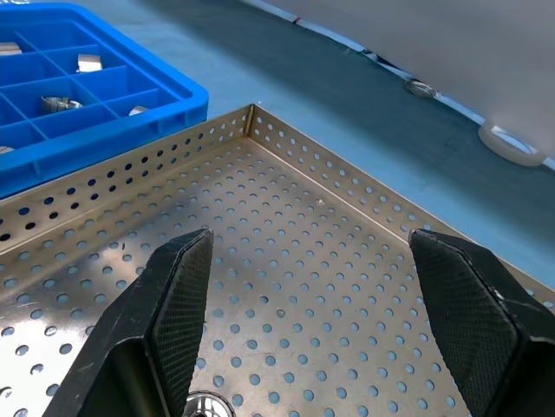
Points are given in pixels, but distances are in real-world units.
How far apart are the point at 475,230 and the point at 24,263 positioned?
0.38 m

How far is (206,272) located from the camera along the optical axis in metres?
0.10

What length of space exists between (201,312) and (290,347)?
5.63 inches

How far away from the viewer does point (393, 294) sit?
261mm

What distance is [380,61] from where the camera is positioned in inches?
24.63

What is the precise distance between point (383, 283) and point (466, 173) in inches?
9.26

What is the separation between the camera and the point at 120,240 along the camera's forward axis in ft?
0.79

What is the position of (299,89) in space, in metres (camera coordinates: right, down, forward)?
(0.035, -0.165, 0.470)

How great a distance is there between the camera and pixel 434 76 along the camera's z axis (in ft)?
1.81

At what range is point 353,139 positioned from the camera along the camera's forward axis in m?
0.41

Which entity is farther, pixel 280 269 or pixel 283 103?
pixel 283 103

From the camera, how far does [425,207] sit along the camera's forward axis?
13.58 inches

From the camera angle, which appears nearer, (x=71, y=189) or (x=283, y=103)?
(x=71, y=189)

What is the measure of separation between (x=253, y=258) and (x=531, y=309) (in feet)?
0.67

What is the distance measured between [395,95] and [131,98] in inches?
15.87

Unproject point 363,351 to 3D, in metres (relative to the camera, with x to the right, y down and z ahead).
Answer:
(0.059, 0.093, 0.224)

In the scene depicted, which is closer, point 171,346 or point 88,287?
point 171,346

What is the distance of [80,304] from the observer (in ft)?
0.67

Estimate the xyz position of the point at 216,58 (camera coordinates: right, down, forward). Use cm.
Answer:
(-8.2, -21.4, 48.2)

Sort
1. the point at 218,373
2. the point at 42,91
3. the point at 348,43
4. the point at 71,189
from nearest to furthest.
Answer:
the point at 218,373
the point at 71,189
the point at 42,91
the point at 348,43

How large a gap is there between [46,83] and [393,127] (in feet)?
1.29

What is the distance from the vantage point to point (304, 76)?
0.51 metres

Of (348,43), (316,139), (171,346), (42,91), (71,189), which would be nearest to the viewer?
(171,346)
